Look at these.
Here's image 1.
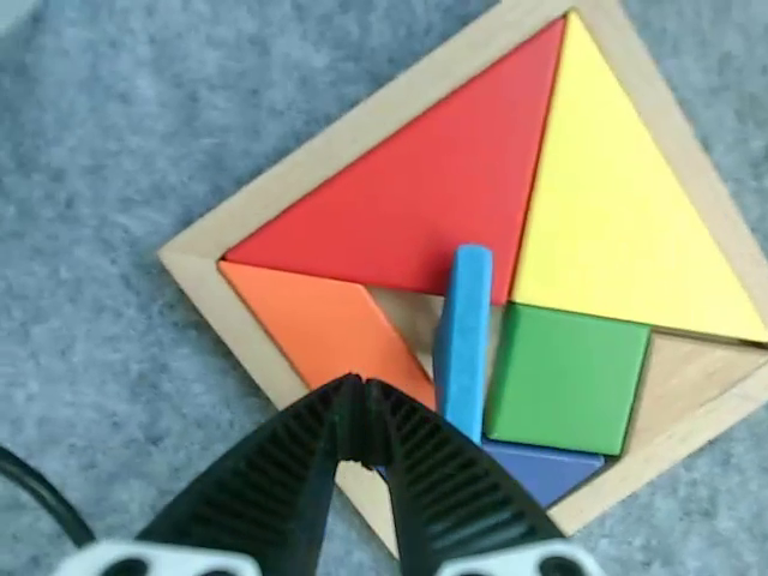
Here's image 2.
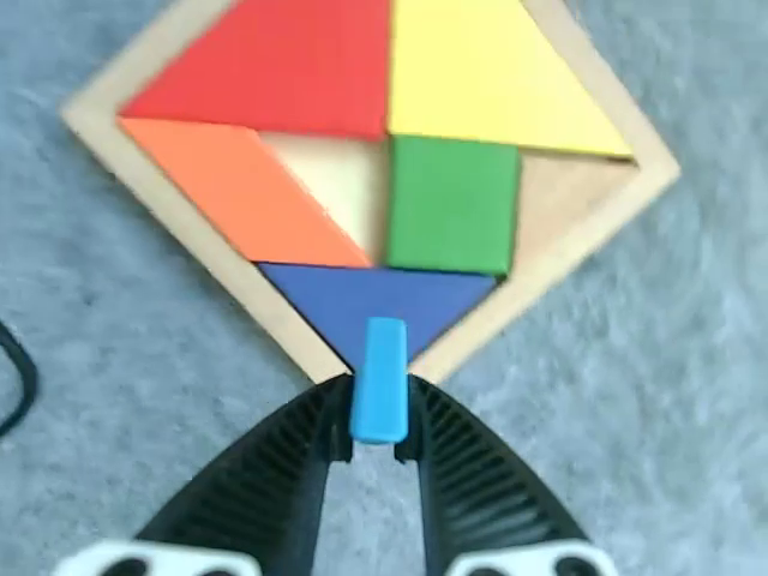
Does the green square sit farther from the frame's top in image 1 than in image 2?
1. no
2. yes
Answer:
2
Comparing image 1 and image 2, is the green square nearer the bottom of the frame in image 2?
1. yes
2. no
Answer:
2
